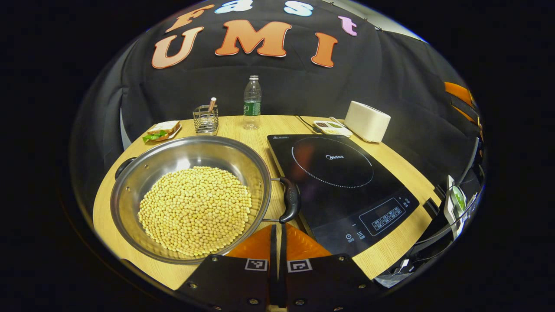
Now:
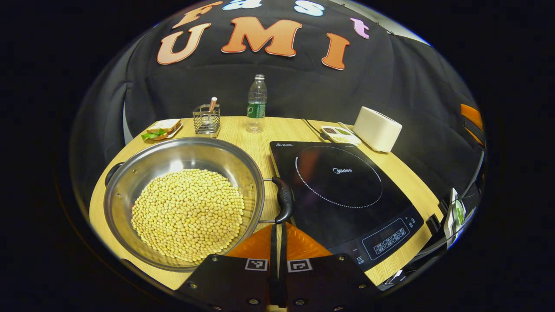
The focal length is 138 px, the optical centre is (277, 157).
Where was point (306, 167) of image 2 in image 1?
[303, 156]
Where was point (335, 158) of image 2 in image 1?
[327, 147]
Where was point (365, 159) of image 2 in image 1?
[356, 147]
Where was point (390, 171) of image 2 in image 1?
[383, 159]
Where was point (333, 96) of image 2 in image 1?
[324, 93]
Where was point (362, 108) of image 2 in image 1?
[352, 102]
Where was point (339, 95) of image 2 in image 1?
[329, 91]
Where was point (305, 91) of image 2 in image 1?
[297, 89]
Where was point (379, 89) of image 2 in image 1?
[368, 84]
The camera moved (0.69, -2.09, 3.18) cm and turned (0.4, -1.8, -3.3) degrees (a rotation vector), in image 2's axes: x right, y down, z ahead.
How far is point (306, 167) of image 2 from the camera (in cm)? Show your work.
In image 1: (303, 156)
Lens distortion: small
With the camera's turn undone = (303, 156) rotated by (-0.4, 1.8, 3.3) degrees = (308, 159)
Disparity in y = 159 − 167 = -8 px, too small to triangulate
Depth by eye ≈ 26.4 cm
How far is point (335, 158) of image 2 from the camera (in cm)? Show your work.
In image 1: (327, 147)
Lens distortion: small
With the camera's turn undone = (327, 147) rotated by (-0.4, 1.8, 3.3) degrees = (332, 151)
Disparity in y = 151 − 158 = -7 px, too small to triangulate
Depth by eye ≈ 30.3 cm
